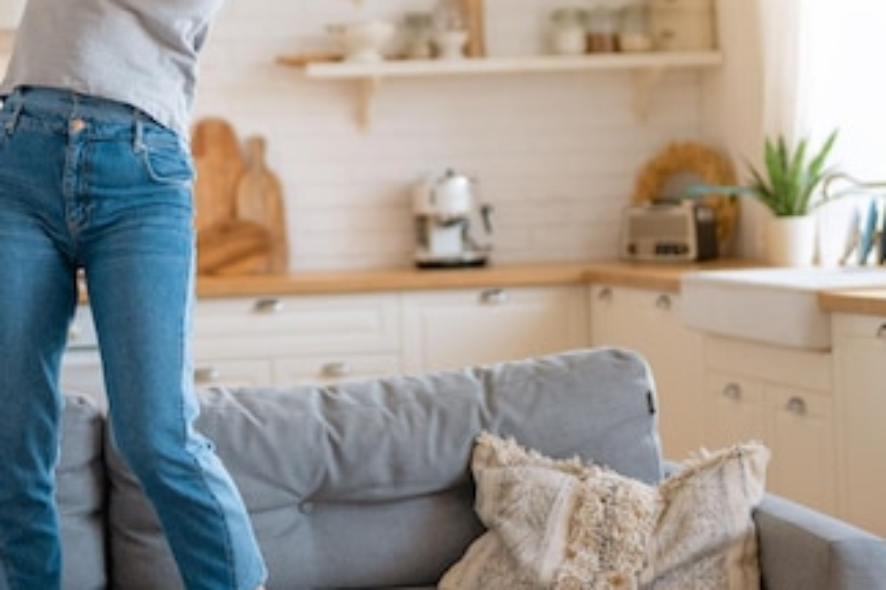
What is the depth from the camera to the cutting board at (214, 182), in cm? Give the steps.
Edge pixels: (214, 117), (221, 224)
Actual size across the line of sight ≈ 32.3 cm
Apparent size = √((221 − 214)² + (224 − 117)²) = 107 px
Focal length ≈ 1930 px
Distance = focal length × actual size / apparent size = 1930 × 32.3 / 107 = 582.6 cm
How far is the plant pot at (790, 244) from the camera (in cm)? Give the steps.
Edge pixels: (791, 216), (791, 268)
Actual size across the line of sight ≈ 13.5 cm
Apparent size = 268 − 216 = 52 px
Distance = focal length × actual size / apparent size = 1930 × 13.5 / 52 = 501.1 cm
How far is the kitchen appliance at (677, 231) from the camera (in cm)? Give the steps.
Edge pixels: (624, 230), (718, 230)
Actual size across the line of sight ≈ 26.7 cm
Apparent size = 718 − 624 = 94 px
Distance = focal length × actual size / apparent size = 1930 × 26.7 / 94 = 548.2 cm
